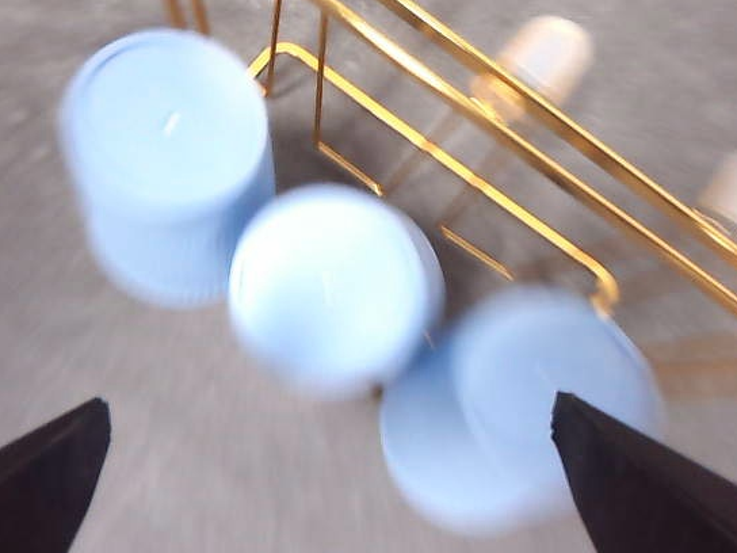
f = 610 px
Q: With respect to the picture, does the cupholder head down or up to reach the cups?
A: Down.
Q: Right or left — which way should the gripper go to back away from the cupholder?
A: Left.
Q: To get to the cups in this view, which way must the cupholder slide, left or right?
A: Left.
